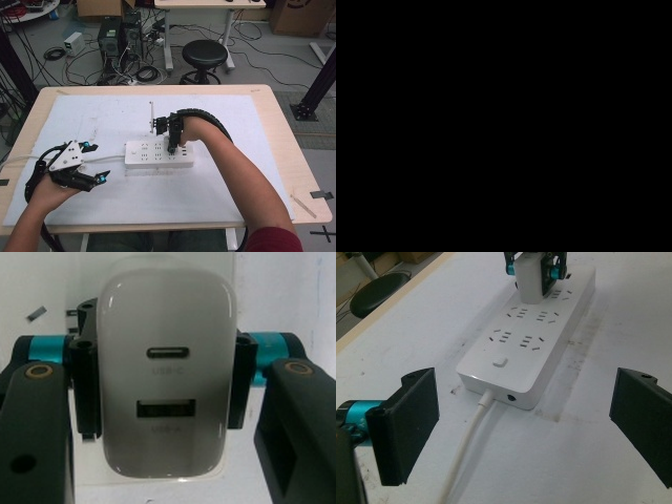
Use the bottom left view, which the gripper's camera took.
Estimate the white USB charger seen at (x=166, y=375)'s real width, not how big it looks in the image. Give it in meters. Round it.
0.03m.
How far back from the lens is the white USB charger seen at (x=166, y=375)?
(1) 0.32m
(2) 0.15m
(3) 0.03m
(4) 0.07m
(4)
